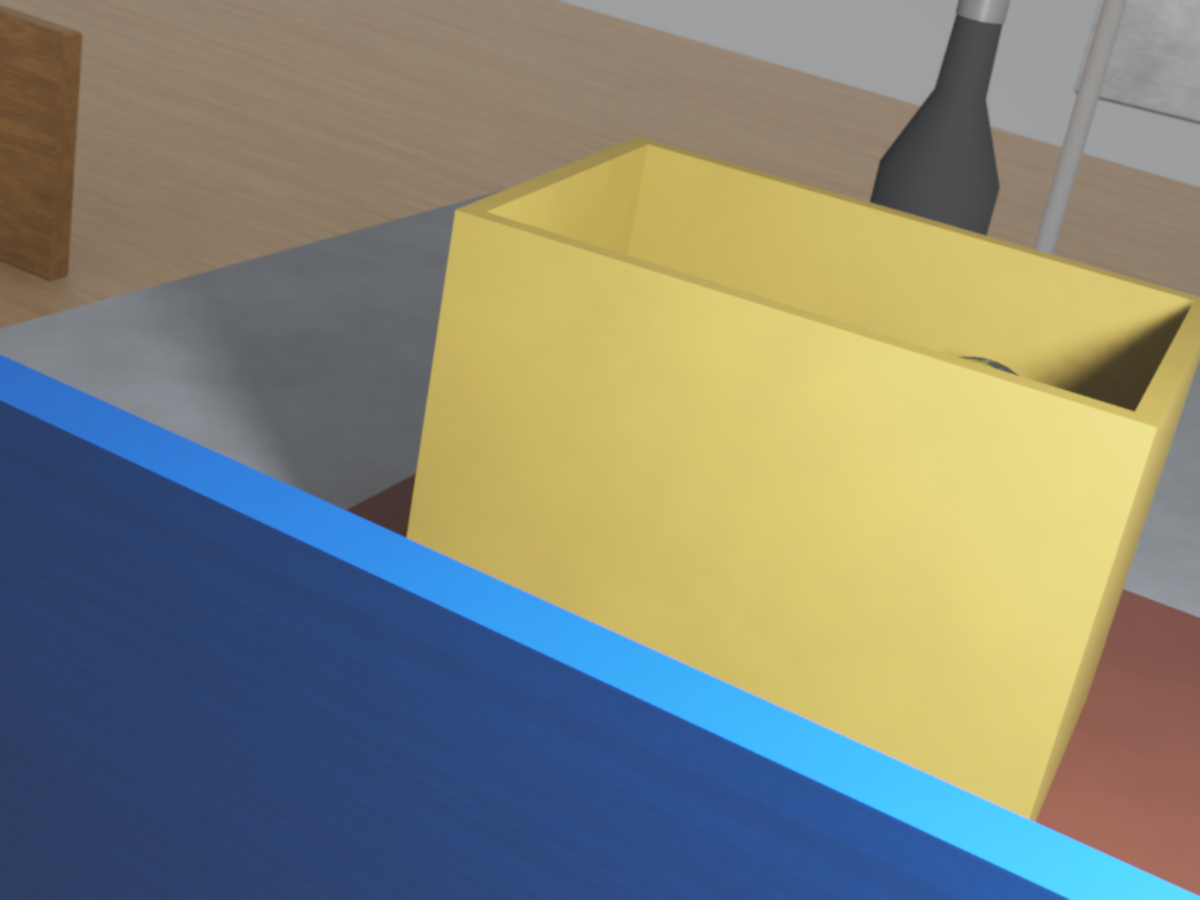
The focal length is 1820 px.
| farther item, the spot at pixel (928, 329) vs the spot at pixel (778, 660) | The spot at pixel (928, 329). |
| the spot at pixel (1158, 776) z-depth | 34.7 inches. |
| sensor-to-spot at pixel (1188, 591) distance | 42.7 inches. |
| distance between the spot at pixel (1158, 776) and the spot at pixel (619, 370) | 13.6 inches. |
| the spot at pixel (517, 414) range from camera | 31.2 inches. |
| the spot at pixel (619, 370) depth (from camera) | 30.1 inches. |
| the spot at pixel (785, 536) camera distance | 29.8 inches. |
